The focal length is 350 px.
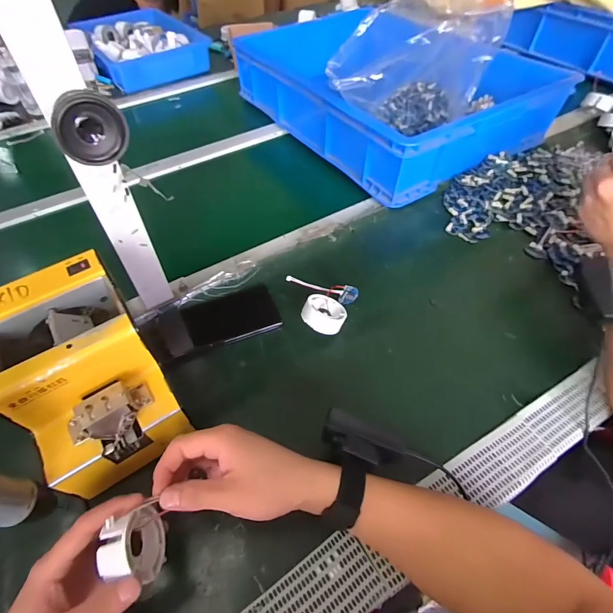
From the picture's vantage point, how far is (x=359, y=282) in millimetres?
517

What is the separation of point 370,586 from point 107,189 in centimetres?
44.2

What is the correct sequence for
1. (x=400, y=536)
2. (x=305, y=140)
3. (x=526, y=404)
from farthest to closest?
(x=305, y=140), (x=526, y=404), (x=400, y=536)

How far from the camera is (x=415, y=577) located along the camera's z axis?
0.284 meters

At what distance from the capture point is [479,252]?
1.884 ft

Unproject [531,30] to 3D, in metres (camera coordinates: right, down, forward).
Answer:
(0.592, -0.733, 0.998)

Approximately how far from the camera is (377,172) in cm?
61.6

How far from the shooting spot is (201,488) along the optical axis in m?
0.266

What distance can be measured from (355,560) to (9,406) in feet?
1.070

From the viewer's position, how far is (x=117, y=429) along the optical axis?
0.993ft

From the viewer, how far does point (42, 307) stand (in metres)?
0.314

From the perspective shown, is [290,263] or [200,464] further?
[290,263]

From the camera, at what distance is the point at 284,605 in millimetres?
295

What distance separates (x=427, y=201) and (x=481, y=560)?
52.5 cm

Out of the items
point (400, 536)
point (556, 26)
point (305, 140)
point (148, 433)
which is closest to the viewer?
point (400, 536)

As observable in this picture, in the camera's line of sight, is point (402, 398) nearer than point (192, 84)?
Yes

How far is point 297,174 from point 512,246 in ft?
1.808

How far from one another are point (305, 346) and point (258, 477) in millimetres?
209

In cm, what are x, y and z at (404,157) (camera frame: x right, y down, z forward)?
(14.5, -22.4, 54.5)

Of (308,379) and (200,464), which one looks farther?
(308,379)

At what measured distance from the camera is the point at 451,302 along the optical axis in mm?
510

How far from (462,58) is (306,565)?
29.69 inches

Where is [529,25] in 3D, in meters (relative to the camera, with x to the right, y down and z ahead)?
(0.586, -0.745, 0.997)
